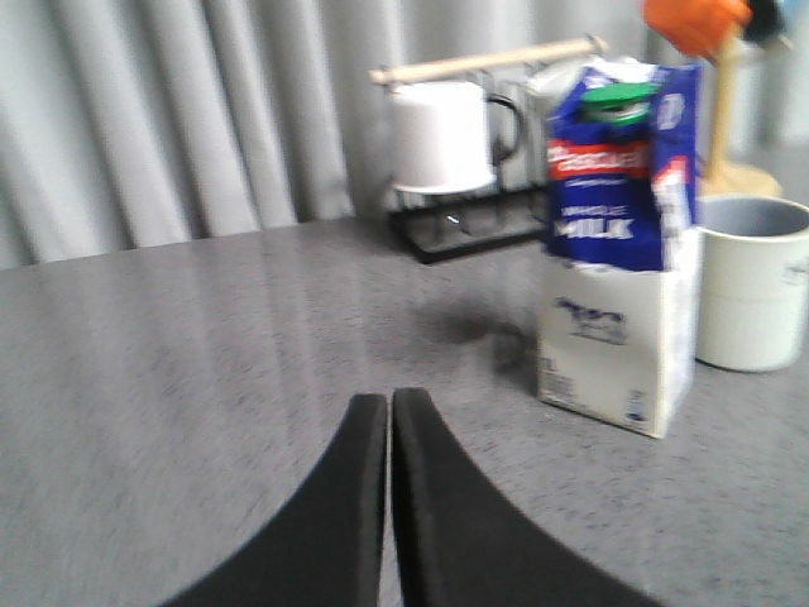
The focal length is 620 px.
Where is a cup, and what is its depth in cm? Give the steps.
Position in the image: (760, 325)
Endpoints: (751, 371), (754, 196)
Apparent size = √((754 − 751)² + (371 − 196)²) = 175 px
Actual size ≈ 12.1 cm
Depth = focal length × actual size ÷ apparent size = 620 × 12.1 ÷ 175 = 42.9 cm
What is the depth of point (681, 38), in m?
0.636
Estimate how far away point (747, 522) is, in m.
0.296
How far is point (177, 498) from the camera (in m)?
0.354
